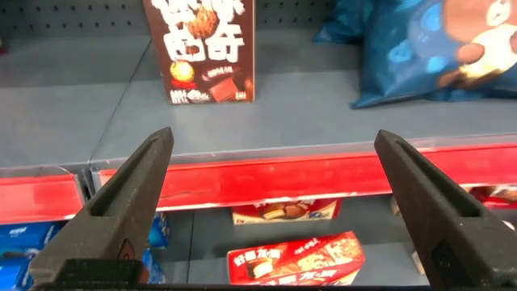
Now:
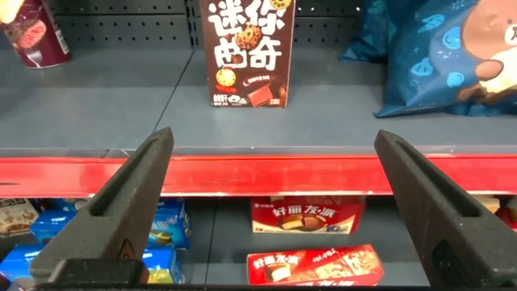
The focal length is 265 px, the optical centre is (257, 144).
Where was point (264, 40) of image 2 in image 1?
[222, 26]
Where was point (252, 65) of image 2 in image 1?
[211, 56]
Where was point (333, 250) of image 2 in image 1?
[315, 240]
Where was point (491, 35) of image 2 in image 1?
[472, 15]
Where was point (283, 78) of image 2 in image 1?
[248, 70]
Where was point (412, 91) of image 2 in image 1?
[390, 79]
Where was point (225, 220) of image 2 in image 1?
[205, 213]
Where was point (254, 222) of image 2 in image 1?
[235, 214]
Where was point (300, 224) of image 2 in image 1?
[282, 213]
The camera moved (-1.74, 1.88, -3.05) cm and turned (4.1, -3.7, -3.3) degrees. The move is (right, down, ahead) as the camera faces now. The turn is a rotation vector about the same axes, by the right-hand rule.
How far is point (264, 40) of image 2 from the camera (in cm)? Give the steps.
Same point in image 1: (222, 26)
Lens distortion: small
Without the rotation = (222, 26) rotated by (-4.1, 3.7, 3.3) degrees = (246, 47)
Shift in x = 246 - 264 = -18 px
Pixels from centre = 246 - 257 = -11 px
Depth = (focal length * move right - pixels from centre * move ahead) / shift = (265 * (-1.74) - (-11) * (-3.05)) / (-18) = (-461.1 - 33.55) / (-18) = -494.65 / (-18) = 27.5 cm
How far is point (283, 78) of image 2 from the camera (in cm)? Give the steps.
Same point in image 1: (248, 70)
Lens distortion: small
Without the rotation = (248, 70) rotated by (-4.1, 3.7, 3.3) degrees = (269, 90)
Shift in x = 269 - 283 = -14 px
Pixels from centre = 269 - 257 = 12 px
Depth = (focal length * move right - pixels from centre * move ahead) / shift = (265 * (-1.74) - 12 * (-3.05)) / (-14) = (-461.1 - (-36.6)) / (-14) = -424.5 / (-14) = 30.3 cm
